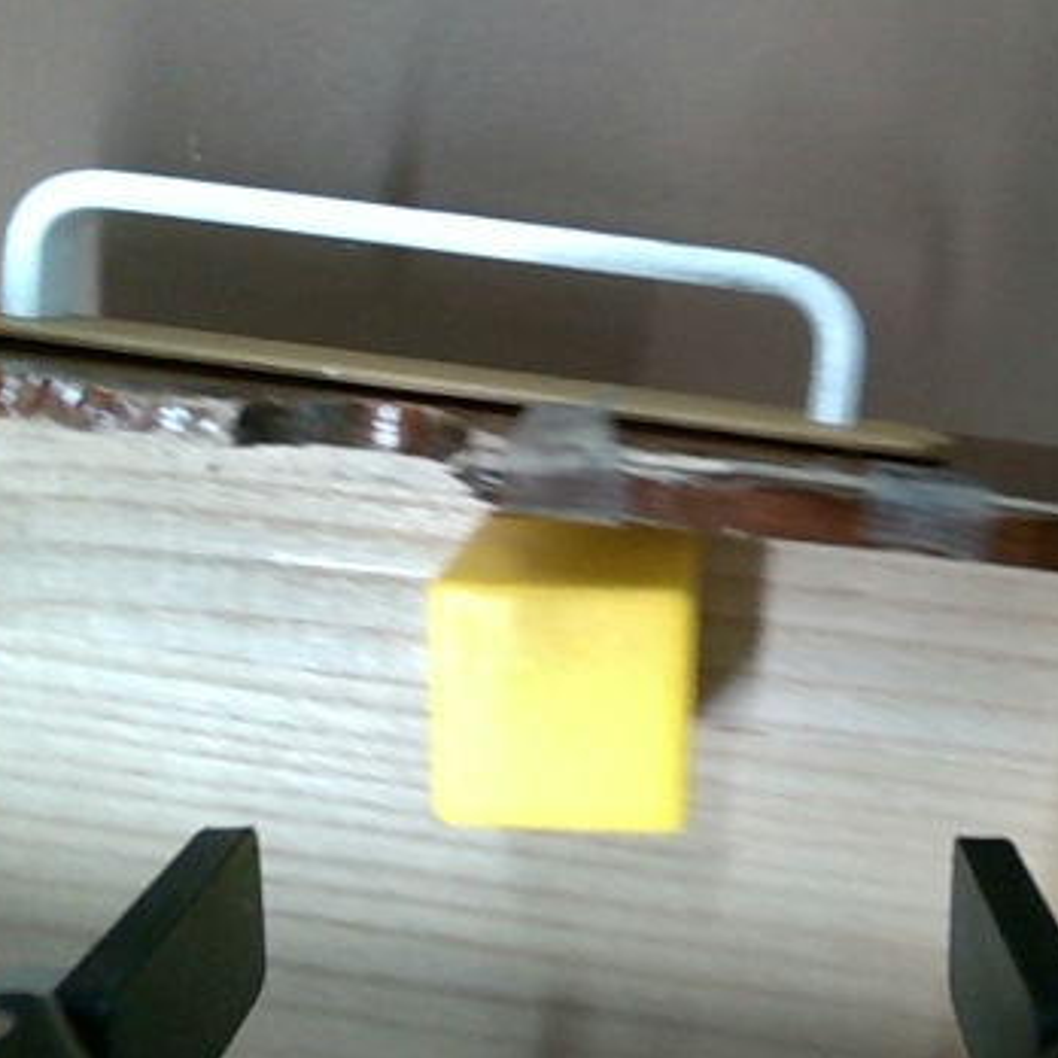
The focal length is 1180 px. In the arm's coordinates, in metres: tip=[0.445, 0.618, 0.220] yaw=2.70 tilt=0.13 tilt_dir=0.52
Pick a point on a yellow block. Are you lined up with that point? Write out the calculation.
Yellow block: at (563, 709)
Spot straight below the gripper: (655, 690)
Error right in the image ≈ -0.017 m
Error up in the image ≈ -0.004 m
Image right, in the arm's axes = (cos(yaw), sin(yaw)) = (cos(2.70), sin(2.70)) = (-0.904, 0.427)
Image up, in the arm's axes = (-sin(yaw), cos(yaw)) = (-0.427, -0.904)
Move = error right × image right + error up × image up = -0.017 × (-0.904, 0.427) + (-0.004) × (-0.427, -0.904) = (0.017, -0.004) m
New position = tip + move = (0.445, 0.618) + (0.017, -0.004) = (0.462, 0.614) m
Length of the move = √(0.017² + (-0.004)²) = 0.017 m
Lined up (within 0.02 m)? 0.017 < 0.02, so yes
